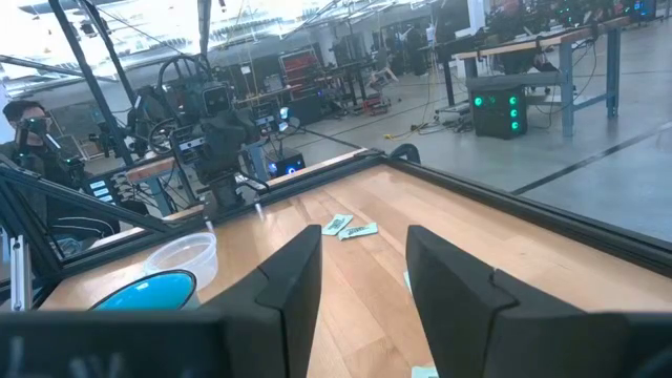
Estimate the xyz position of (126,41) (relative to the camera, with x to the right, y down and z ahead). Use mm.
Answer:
(-2035, -1439, 3272)

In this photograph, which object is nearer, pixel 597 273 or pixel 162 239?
pixel 597 273

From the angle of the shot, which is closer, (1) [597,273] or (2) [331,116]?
(1) [597,273]

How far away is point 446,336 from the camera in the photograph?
3.12 inches

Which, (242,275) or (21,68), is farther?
(21,68)

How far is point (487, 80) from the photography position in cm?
359.1

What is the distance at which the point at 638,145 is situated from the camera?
103.50 inches

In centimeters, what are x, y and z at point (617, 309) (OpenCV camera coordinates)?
(23.3, 9.9, 27.8)

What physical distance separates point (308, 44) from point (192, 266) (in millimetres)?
4466

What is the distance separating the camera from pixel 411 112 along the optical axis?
4660 millimetres

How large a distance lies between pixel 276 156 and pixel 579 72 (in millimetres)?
3429

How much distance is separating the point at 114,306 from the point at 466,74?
14.097ft

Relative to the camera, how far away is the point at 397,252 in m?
0.445

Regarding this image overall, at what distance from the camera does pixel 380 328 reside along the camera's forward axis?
12.95 inches

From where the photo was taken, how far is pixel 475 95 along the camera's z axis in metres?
3.585

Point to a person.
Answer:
(36, 160)

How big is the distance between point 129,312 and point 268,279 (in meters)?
0.034

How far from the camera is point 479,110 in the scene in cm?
360.5
